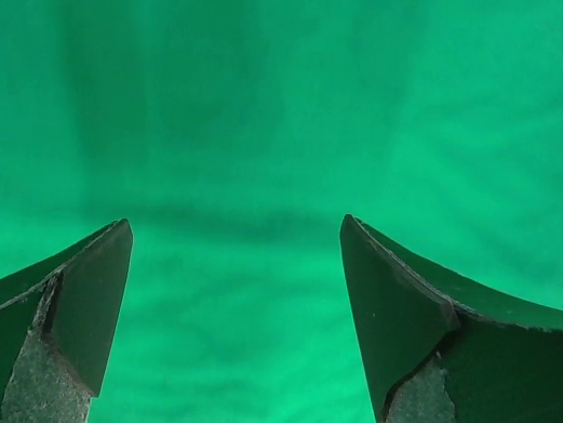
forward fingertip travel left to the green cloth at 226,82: 5 cm
